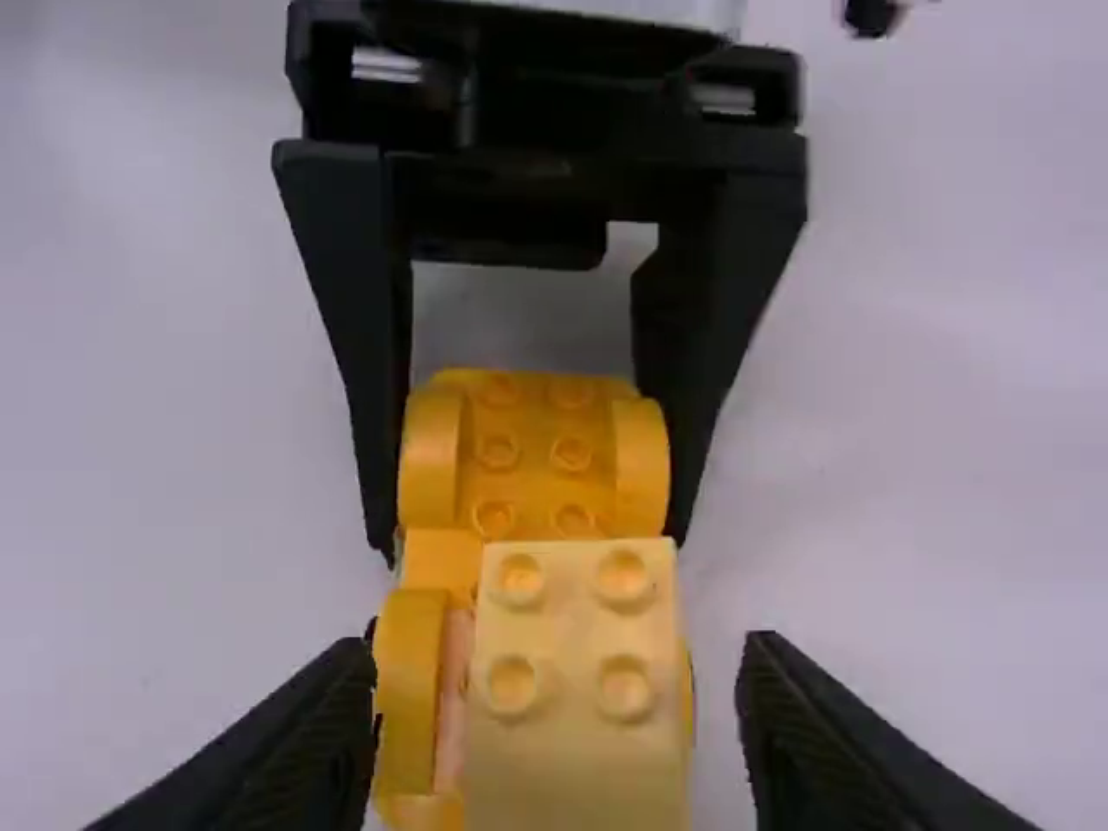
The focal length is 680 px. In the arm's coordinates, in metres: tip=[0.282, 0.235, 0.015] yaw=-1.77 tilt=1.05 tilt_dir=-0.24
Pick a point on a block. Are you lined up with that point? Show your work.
Block: at (575, 693)
Going straight down, the gripper lands at: (557, 688)
Error right in the picture ≈ 0.003 m
Error up in the picture ≈ 0.000 m
Picture right, in the arm's axes = (cos(yaw), sin(yaw)) = (cos(-1.77), sin(-1.77)) = (-0.198, -0.980)
Picture up, in the arm's axes = (-sin(yaw), cos(yaw)) = (0.980, -0.198)
Move = error right · picture right + error up · picture up = 0.003 · (-0.198, -0.980) + 0.000 · (0.980, -0.198) = (-0.001, -0.003) m
Target = tip + move = (0.282, 0.235) + (-0.001, -0.003) = (0.281, 0.232) m
Distance to move = √((-0.001)² + (-0.003)²) = 0.003 m
Lined up (within 0.02 m)? 0.003 < 0.02, so yes
